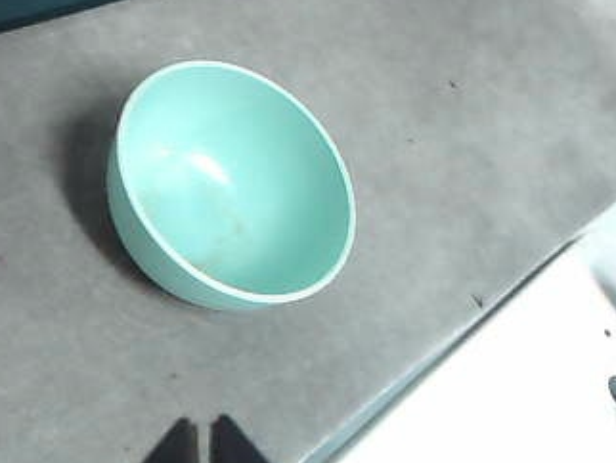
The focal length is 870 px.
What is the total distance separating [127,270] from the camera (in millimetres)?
392

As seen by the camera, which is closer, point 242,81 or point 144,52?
point 242,81

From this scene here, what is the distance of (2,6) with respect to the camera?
41.0 centimetres

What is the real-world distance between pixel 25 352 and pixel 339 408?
0.516ft

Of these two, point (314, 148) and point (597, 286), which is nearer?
point (314, 148)

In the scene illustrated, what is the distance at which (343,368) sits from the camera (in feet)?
1.438

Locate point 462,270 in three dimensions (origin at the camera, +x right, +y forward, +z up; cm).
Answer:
(8.9, 52.0, -2.3)

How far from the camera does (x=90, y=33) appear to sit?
44.0 centimetres

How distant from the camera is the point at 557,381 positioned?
0.522 meters

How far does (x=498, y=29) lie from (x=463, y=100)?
0.306ft

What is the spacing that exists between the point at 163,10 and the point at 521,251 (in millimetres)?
264

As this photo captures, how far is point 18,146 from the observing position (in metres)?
0.386

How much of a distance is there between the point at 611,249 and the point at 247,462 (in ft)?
1.798

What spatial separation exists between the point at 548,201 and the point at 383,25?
0.522 ft

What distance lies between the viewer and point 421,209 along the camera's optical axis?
525 millimetres

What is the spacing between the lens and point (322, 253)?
39.7 centimetres

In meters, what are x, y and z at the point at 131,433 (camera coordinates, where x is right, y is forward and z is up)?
(-0.074, 0.358, -0.085)

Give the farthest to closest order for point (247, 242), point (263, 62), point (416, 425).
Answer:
point (263, 62), point (416, 425), point (247, 242)

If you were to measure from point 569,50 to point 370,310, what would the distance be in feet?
1.125

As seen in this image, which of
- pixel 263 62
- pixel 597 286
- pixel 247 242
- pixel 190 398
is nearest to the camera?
pixel 190 398

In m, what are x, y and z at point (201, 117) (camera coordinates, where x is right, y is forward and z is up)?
(-0.051, 0.413, 0.055)

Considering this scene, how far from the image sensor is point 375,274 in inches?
18.92
